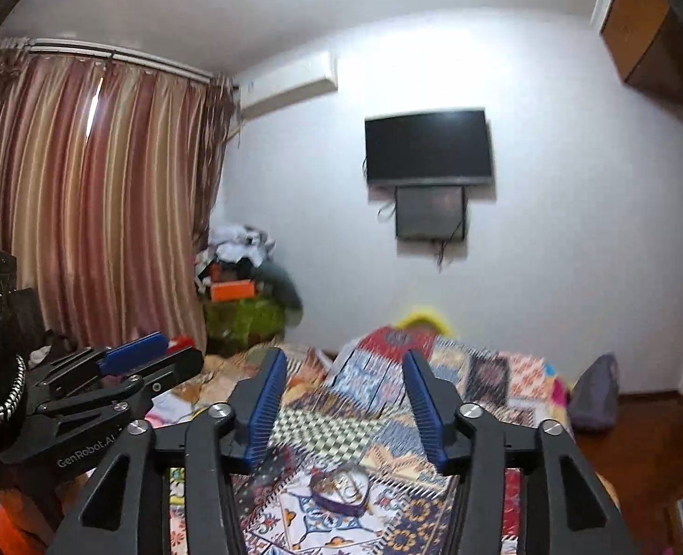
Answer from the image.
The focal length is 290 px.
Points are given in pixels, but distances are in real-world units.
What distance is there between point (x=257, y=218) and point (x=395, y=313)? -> 1.27 meters
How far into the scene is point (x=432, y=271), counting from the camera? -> 1.61 meters
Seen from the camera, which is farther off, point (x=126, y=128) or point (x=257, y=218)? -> point (x=257, y=218)
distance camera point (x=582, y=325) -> 1.20 meters
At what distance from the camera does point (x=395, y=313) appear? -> 1.75 meters
